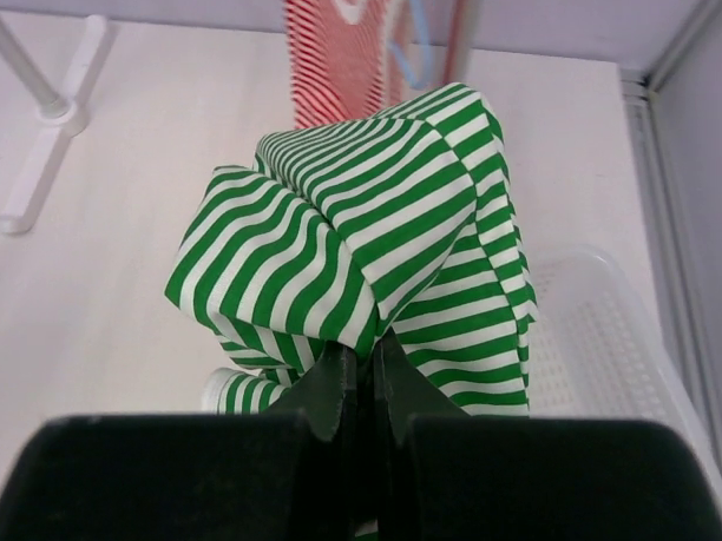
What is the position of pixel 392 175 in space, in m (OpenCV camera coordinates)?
(0.009, -0.028, 0.138)

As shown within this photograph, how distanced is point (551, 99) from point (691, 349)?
0.385m

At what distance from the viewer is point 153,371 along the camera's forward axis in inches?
19.68

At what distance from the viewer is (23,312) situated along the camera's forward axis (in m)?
0.528

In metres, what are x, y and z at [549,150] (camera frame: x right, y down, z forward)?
(0.257, -0.165, 0.624)

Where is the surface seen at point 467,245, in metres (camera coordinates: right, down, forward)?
(0.034, -0.008, 0.145)

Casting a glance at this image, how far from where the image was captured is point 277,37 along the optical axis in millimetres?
714

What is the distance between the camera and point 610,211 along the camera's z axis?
584mm

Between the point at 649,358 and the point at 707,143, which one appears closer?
the point at 649,358

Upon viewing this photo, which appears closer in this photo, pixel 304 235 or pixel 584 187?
pixel 304 235

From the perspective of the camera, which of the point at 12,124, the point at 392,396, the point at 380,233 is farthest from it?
the point at 12,124

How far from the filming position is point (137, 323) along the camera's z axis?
0.522 m

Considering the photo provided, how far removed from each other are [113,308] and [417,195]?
500mm

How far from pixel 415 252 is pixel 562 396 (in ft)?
1.407

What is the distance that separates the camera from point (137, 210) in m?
0.585

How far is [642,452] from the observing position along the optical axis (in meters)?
0.032

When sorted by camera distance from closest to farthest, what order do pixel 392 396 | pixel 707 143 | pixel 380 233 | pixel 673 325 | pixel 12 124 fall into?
pixel 392 396 → pixel 380 233 → pixel 673 325 → pixel 707 143 → pixel 12 124

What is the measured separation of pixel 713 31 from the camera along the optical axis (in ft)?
1.964

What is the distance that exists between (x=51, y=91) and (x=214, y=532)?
2.397 ft

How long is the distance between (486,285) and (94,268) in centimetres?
54.1

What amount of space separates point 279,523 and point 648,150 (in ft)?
2.516

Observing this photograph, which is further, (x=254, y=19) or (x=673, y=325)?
(x=254, y=19)

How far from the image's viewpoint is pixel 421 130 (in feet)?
0.477
